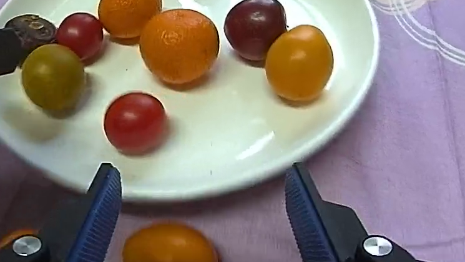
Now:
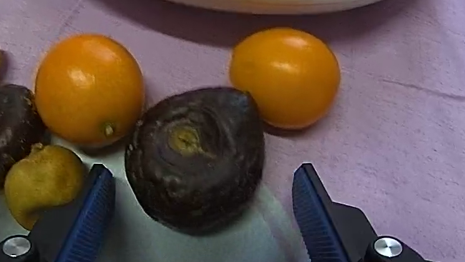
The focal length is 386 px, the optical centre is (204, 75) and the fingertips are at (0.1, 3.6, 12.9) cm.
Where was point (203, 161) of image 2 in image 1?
out of view
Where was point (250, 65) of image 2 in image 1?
[139, 260]
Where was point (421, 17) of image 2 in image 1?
[339, 163]
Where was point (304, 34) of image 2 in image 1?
[186, 233]
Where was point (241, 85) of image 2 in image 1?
out of view
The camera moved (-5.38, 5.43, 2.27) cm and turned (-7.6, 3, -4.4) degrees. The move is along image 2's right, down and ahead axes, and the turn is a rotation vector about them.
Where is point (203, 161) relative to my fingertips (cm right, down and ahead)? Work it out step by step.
In image 1: out of view, so can't triangulate
Depth by eye ≈ 10.8 cm
Right of the camera = (x − centre x) × depth ÷ focal length = (203 − 204) × 10.8 ÷ 386 = 0.0 cm
Down from the camera = (y − centre y) × depth ÷ focal length = (161 − 75) × 10.8 ÷ 386 = 2.4 cm
From the fingertips = (right, down, depth) − fingertips = (0.0, 2.4, 10.8) − (0.1, 3.6, 12.9) = (-0.1, -1.2, -2.1) cm
Would closing now pinch that exact spot? maybe
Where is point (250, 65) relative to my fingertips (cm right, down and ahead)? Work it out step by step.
In image 1: (139, 260)
Lens distortion: large, but it mostly cancels out here
With the camera's turn undone = (139, 260) rotated by (7.6, -3, 4.4) degrees = (110, 196)
Disparity in x = 110 − 250 = -140 px
Pixels from centre = 110 − 204 = -94 px
Depth = (focal length × move right − pixels from centre × move ahead) ÷ disparity = (386 × (-5.38) − (-94) × 2.27) ÷ (-140) = (-2076.68 − (-213.38)) ÷ (-140) = -1863.3 ÷ (-140) = 13.3 cm
Right of the camera = (x − centre x) × depth ÷ focal length = (250 − 204) × 13.3 ÷ 386 = 1.6 cm
Down from the camera = (y − centre y) × depth ÷ focal length = (65 − 75) × 13.3 ÷ 386 = -0.3 cm
From the fingertips = (right, down, depth) − fingertips = (1.6, -0.3, 13.3) − (0.1, 3.6, 12.9) = (1.5, -3.9, 0.4) cm
Would closing now pinch that exact spot? no
